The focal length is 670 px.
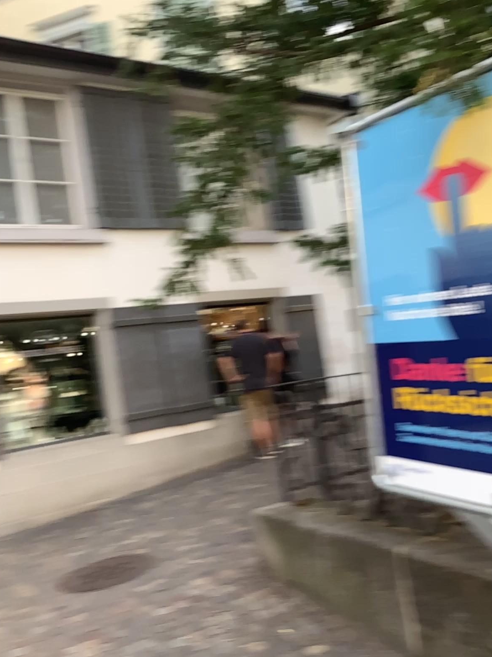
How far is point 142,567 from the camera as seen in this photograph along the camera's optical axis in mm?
4774

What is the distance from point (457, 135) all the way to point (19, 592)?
4275 mm

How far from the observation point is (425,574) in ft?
9.80

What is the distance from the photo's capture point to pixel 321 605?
12.4ft

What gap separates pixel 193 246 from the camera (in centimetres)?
334

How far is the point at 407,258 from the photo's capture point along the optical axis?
2.16m

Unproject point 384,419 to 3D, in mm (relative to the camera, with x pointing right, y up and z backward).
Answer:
(482, -315, -2324)

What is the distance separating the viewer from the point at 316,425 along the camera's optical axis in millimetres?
4164

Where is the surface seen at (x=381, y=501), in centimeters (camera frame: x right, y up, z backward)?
(76, -97, -376)

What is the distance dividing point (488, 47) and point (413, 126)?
15.5 inches

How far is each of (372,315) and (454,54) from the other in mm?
886

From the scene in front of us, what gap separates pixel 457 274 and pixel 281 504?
119 inches

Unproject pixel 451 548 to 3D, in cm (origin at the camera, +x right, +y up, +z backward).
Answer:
(91, -98, -298)

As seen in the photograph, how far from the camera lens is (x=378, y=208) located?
2247mm

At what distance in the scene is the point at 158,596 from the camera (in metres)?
4.23

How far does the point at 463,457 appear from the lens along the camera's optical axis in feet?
6.65
